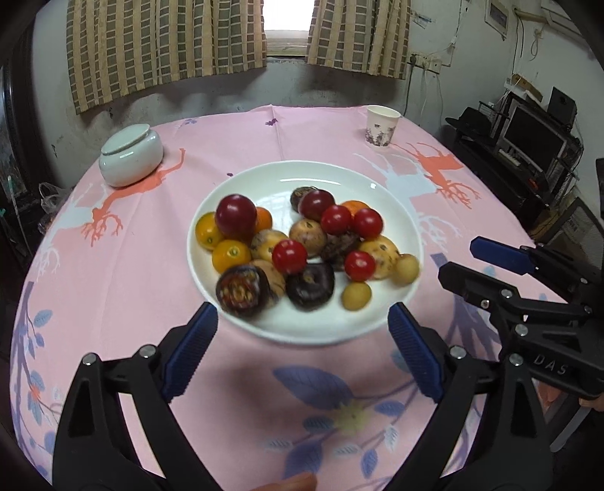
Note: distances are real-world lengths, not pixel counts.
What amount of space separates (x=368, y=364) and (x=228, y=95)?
1.070m

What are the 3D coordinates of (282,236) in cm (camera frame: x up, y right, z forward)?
(0.3, -1.8, 22.1)

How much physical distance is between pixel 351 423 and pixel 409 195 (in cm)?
32.8

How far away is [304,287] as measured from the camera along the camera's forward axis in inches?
7.78

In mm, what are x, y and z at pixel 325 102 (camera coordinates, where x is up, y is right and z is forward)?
(658, 112, 967)

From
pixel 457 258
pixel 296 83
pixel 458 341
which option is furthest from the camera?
pixel 296 83

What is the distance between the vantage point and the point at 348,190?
0.318 meters

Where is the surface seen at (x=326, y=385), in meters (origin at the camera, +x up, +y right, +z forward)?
(-0.123, 0.021, 0.167)

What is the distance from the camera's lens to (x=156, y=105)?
76.1cm

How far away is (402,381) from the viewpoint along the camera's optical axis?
0.552 feet

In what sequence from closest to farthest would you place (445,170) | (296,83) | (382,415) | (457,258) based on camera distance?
1. (382,415)
2. (457,258)
3. (445,170)
4. (296,83)

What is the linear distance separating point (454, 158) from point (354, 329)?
1.633ft

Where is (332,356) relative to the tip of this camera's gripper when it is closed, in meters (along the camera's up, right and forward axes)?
(-0.068, 0.027, 0.055)

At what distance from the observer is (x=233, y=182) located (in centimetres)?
28.9

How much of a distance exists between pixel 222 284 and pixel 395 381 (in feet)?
0.567

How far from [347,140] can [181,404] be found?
50.9cm

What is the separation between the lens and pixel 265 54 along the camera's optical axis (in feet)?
2.392

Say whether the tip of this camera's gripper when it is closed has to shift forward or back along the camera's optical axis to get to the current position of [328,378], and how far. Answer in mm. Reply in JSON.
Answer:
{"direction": "forward", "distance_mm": 41}

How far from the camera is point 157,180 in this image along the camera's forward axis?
1.103ft

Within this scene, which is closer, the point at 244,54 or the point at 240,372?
the point at 240,372

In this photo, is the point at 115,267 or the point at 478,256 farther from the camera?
the point at 115,267

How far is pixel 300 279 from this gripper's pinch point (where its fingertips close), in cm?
7.1

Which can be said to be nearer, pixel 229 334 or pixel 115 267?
pixel 229 334

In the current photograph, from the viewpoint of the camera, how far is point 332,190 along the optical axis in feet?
1.046

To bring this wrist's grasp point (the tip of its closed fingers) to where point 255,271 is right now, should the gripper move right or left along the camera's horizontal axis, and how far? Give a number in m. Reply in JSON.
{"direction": "left", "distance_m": 0.034}

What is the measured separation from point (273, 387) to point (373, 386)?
8.7 centimetres

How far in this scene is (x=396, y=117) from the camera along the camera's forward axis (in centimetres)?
38.2
